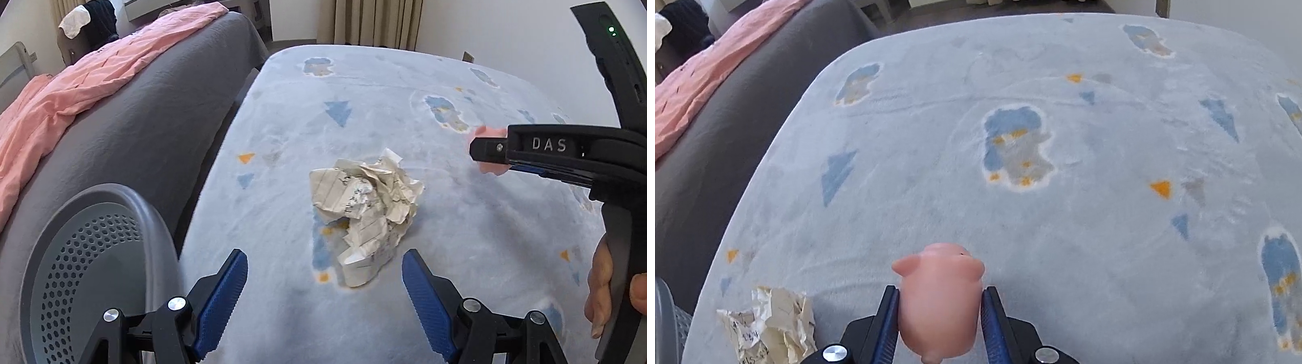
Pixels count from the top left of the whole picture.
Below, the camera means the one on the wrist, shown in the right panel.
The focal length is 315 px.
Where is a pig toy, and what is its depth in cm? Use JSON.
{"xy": [941, 299], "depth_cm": 10.9}
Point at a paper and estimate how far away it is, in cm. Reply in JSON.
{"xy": [772, 327], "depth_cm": 13.8}
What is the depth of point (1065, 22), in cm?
31.3
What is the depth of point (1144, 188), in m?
0.173
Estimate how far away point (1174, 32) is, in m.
0.264
